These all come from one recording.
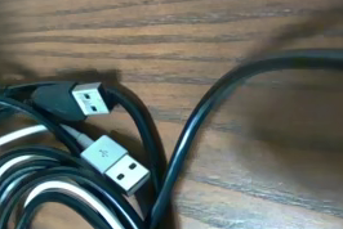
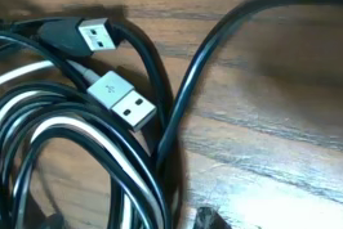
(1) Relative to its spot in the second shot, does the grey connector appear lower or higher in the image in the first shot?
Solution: lower
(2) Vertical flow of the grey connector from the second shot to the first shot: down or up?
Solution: down
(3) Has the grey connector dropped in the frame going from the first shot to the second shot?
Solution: no
